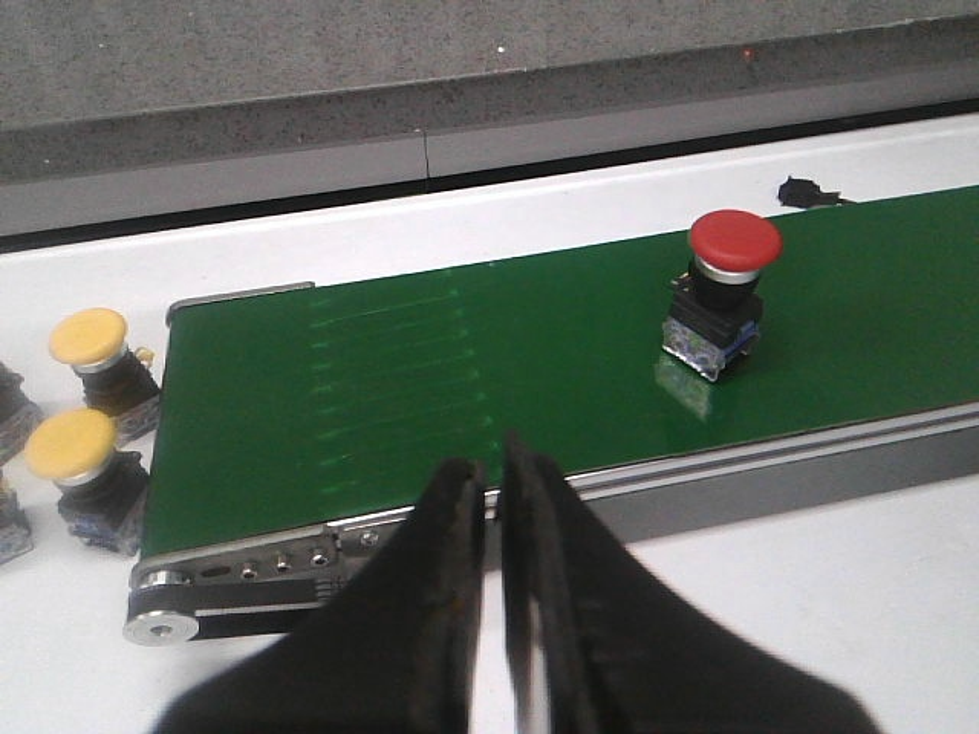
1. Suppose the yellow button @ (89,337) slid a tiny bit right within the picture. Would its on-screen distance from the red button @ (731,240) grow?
No
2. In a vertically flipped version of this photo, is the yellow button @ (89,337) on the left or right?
Left
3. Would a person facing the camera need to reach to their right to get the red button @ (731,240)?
No
